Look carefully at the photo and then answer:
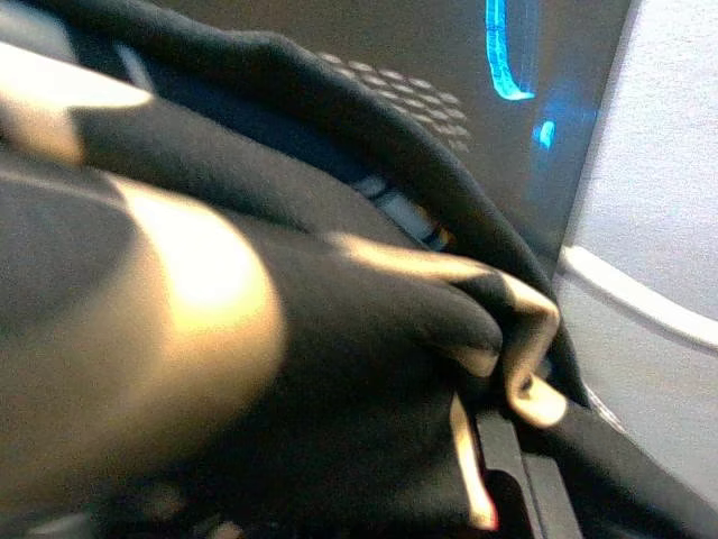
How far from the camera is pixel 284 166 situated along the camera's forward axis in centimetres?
6.9

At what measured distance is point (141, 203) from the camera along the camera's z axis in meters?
0.058

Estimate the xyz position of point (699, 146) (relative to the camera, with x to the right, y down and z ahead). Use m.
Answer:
(0.272, -0.095, 0.358)

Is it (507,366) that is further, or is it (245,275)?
(507,366)

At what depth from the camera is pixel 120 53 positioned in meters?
0.066

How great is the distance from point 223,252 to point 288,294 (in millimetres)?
11

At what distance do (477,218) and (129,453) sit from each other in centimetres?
6.8

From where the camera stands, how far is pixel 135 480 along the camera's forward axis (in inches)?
2.53

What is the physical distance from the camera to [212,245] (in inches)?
2.37

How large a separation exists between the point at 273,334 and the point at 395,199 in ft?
0.120

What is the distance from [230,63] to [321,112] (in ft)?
0.052

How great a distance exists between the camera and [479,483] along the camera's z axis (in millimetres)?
75

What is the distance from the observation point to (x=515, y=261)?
87 millimetres

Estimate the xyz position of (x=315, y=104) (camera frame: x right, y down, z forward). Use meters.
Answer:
(-0.007, -0.026, 0.074)

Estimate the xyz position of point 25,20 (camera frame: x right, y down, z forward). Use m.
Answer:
(-0.046, -0.033, 0.062)

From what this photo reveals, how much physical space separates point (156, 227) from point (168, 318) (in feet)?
0.038

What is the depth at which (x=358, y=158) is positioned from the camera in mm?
81

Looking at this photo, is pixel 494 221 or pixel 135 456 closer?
pixel 135 456

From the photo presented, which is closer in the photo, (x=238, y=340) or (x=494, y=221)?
(x=238, y=340)

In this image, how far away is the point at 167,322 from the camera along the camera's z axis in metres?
0.057

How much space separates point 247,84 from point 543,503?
0.264 feet
